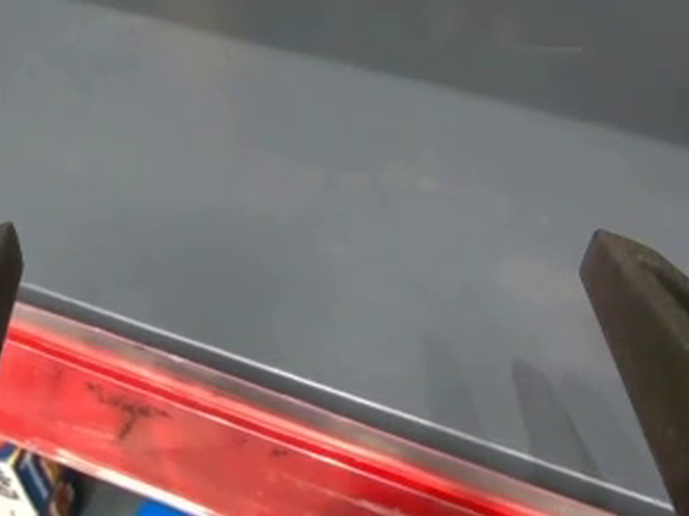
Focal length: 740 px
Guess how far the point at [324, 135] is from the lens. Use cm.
approx. 26.4 cm

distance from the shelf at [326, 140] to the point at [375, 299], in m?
approx. 0.071 m

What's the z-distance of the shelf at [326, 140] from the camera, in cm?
approx. 26.3 cm

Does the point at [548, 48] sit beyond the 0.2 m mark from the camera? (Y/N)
Y

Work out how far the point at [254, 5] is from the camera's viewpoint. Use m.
approx. 0.308 m

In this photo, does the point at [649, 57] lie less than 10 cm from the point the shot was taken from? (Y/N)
N

